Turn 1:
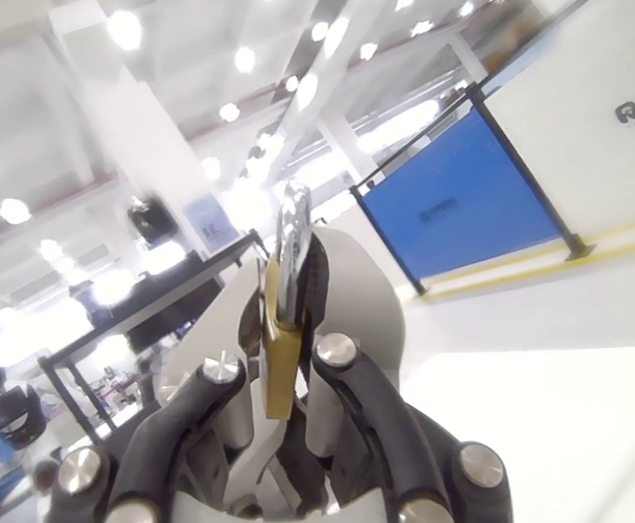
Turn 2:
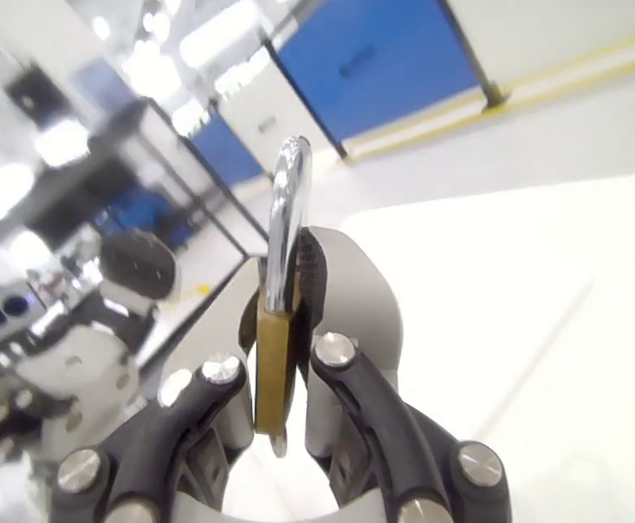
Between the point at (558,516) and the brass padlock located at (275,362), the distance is 0.7 ft.
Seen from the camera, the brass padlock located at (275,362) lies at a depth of 0.3 ft.
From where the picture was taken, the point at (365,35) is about 8.8 ft away.
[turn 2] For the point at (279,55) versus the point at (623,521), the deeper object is the point at (279,55).
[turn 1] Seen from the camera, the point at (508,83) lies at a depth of 7.3 ft.
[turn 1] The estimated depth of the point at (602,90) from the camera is 6.2 ft.
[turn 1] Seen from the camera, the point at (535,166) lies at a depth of 7.8 ft.
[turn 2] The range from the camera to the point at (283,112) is 12.5 ft.
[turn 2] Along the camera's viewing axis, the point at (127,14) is 13.4 ft out.
